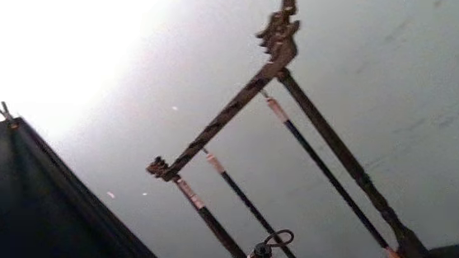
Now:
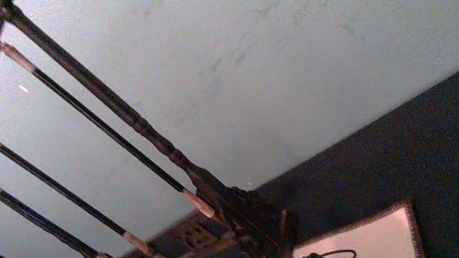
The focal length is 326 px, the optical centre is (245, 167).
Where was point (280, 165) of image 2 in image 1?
[458, 233]
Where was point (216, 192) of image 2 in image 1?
[420, 257]
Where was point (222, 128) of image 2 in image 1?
[401, 184]
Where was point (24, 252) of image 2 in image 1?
[167, 251]
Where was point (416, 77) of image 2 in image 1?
out of view
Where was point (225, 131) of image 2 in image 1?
[403, 187]
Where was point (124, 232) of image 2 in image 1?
out of view
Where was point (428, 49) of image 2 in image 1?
out of view
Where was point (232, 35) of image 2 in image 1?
[444, 99]
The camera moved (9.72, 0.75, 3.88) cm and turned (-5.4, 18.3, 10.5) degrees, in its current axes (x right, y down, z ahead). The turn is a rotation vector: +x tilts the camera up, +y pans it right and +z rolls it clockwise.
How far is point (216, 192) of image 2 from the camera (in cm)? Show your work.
Same point in image 1: (420, 257)
Lens distortion: small
Corrected for the turn = (420, 257) rotated by (5.4, -18.3, -10.5) degrees = (310, 196)
Parallax in x = 310 - 216 = 94 px
Pixels from centre = 310 - 245 = 65 px
Depth = (focal length * move right - pixels from centre * move ahead) / parallax = (326 * 9.72 - 65 * 3.88) / 94 = (3168.72 - 252.2) / 94 = 2916.52 / 94 = 31.0 cm
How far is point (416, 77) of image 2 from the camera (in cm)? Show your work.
Same point in image 1: out of view, so can't triangulate
Depth ~ 36.0 cm
